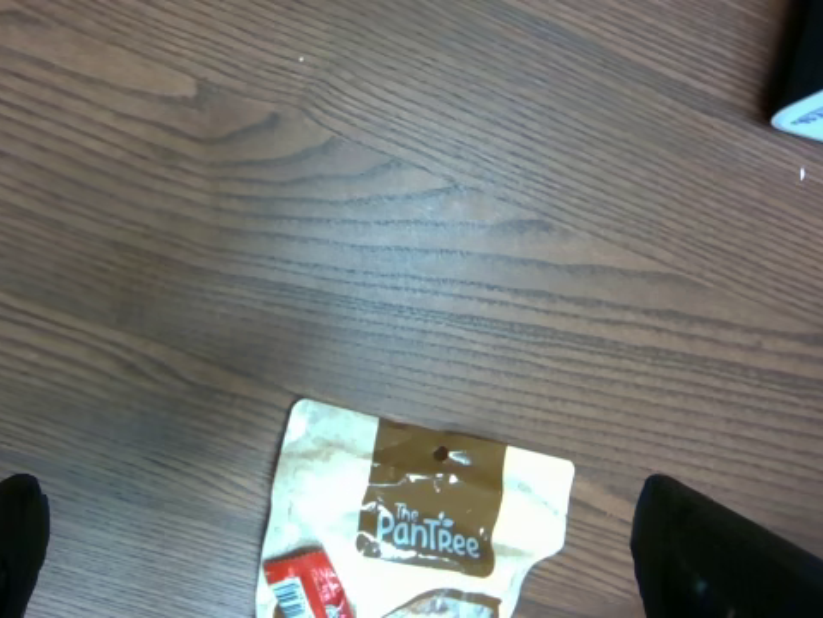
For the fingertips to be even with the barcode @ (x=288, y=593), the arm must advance 10.7 cm.
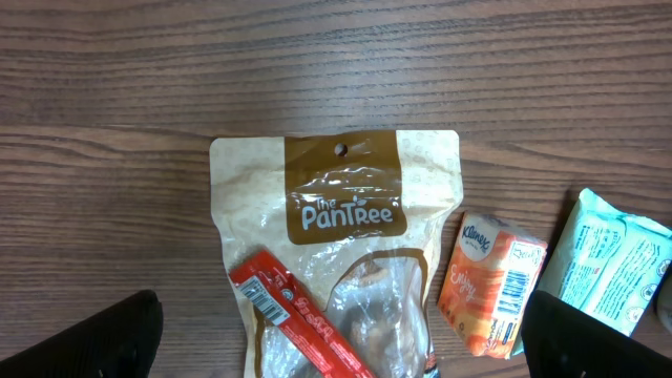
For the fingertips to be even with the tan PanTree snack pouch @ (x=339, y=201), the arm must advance 10.8 cm.
